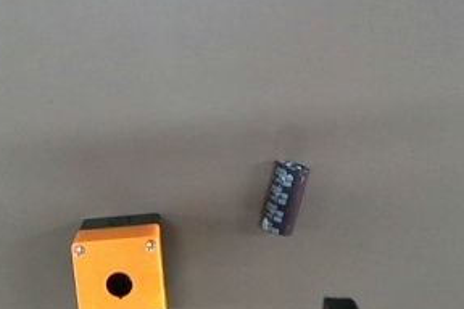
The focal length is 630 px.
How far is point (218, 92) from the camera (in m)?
0.560
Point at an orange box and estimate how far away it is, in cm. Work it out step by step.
Location: (115, 251)
Edge pixels: (75, 277), (163, 269)
Size in pixels = √((163 − 75)² + (277 − 269)²) = 88 px
Physical size ≈ 7.3 cm
Distance from the camera = focal length × physical size ÷ size in pixels = 630 × 7.3 ÷ 88 = 52.3 cm
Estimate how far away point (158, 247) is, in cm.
51.4
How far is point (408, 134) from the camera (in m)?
0.568
